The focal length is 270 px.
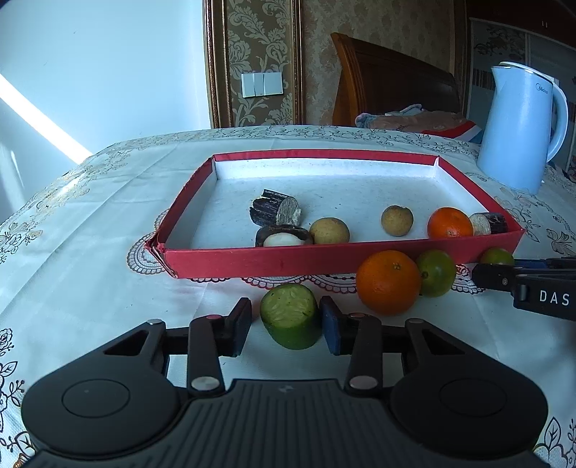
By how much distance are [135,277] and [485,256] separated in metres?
0.286

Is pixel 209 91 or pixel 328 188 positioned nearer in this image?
pixel 328 188

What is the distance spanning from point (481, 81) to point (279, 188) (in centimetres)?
374.7

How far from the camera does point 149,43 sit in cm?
59.7

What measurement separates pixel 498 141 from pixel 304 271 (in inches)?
17.64

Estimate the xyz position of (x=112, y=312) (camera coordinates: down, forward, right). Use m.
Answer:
(0.053, 0.163, -0.125)

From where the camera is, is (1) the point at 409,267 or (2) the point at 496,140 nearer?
(1) the point at 409,267

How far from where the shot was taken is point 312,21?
888 millimetres

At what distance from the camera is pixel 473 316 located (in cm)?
15.1

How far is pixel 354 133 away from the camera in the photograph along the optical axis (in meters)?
0.559

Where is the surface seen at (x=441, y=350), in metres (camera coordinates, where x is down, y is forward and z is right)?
(0.038, 0.075, 0.054)

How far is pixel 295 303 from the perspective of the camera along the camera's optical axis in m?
0.135

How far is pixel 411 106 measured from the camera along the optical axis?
4.529 feet

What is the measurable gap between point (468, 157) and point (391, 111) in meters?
0.972

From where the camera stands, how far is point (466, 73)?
212.8 cm

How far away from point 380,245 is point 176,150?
44.5cm

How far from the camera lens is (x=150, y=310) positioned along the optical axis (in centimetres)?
16.7

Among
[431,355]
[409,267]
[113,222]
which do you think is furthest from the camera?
[113,222]

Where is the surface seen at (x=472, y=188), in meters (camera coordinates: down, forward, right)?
(-0.061, 0.261, 0.223)

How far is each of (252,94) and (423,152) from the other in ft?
2.150

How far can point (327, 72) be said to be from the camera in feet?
3.521

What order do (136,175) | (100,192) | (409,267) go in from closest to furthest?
(409,267), (100,192), (136,175)

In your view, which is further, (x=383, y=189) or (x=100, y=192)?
(x=100, y=192)
